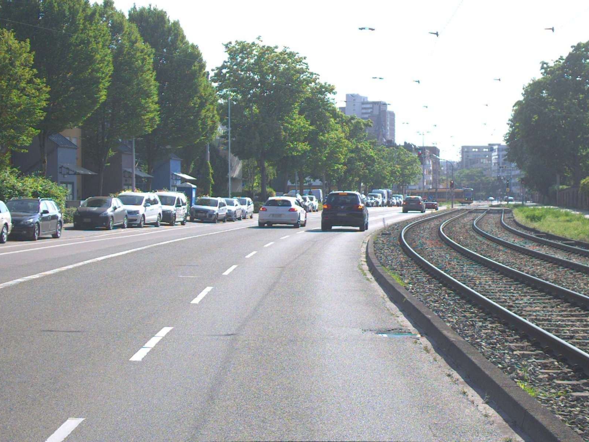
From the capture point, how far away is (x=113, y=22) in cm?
6271

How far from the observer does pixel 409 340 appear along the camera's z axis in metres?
13.4

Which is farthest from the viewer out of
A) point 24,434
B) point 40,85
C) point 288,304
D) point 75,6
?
point 75,6

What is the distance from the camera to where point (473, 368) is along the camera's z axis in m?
11.3

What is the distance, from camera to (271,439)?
778cm

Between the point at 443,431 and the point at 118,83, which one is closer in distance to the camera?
the point at 443,431

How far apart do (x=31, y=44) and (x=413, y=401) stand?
48260 millimetres

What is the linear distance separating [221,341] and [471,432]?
515cm

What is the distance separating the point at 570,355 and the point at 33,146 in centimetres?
4628

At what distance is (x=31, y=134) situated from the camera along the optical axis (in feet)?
180

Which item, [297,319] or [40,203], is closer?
[297,319]

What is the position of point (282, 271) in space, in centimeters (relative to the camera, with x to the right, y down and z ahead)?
(-22, 96, 2399)

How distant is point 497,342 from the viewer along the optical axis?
12.9m

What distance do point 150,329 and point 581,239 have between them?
26981mm

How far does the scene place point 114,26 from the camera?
62.4 meters

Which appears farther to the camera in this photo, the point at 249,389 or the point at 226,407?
the point at 249,389

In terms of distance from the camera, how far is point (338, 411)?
8870 millimetres

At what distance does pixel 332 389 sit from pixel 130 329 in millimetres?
4655

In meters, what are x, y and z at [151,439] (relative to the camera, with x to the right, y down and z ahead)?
(-0.88, 1.34, 7.83)

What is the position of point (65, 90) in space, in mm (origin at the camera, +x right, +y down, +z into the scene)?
(-10979, -6217, 60668)

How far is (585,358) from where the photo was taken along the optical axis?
1145cm

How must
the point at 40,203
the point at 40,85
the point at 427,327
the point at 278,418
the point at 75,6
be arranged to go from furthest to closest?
the point at 75,6
the point at 40,85
the point at 40,203
the point at 427,327
the point at 278,418

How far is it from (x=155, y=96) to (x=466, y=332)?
196ft
